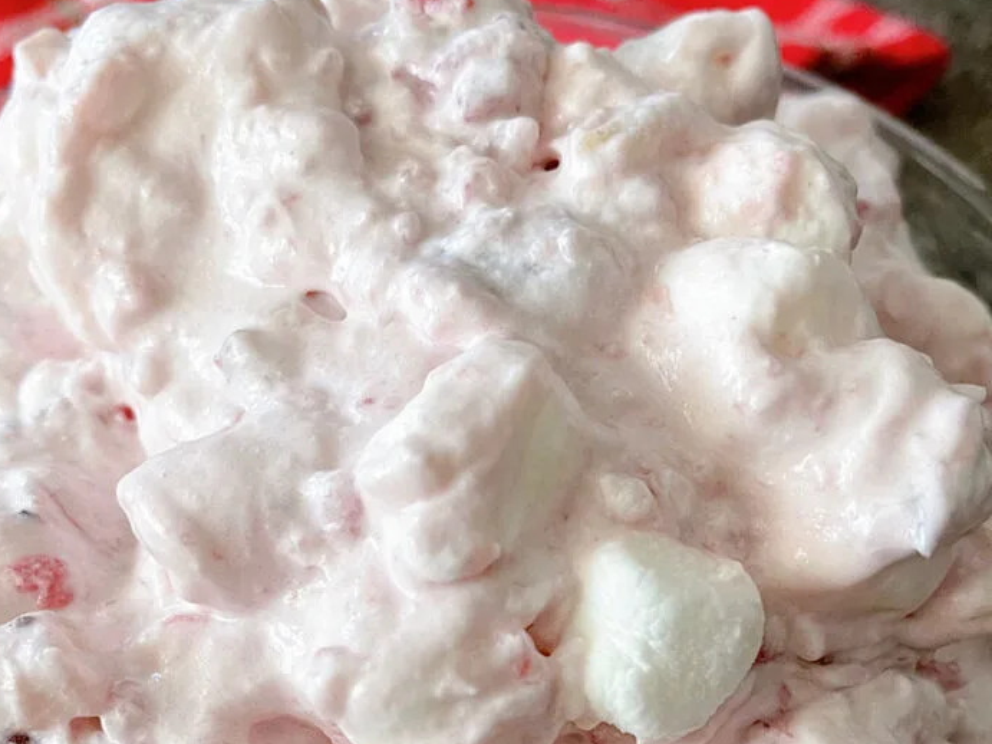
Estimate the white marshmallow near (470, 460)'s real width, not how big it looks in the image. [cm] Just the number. 1.2
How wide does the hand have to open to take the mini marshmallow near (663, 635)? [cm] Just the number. 1.2
